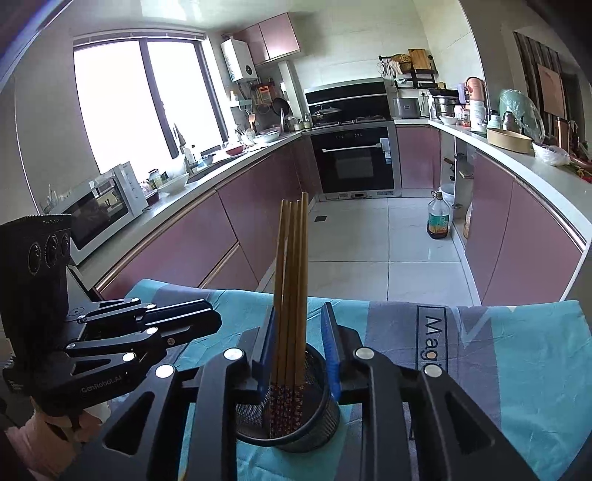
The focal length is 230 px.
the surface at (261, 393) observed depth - 65 millimeters
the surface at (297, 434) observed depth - 104 millimeters
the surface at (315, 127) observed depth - 2066 millimeters
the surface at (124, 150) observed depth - 1070 millimeters
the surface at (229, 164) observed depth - 1195 millimeters
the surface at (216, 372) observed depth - 66 millimeters
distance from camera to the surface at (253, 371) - 72 millimeters
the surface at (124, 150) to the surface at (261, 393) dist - 1706 millimeters
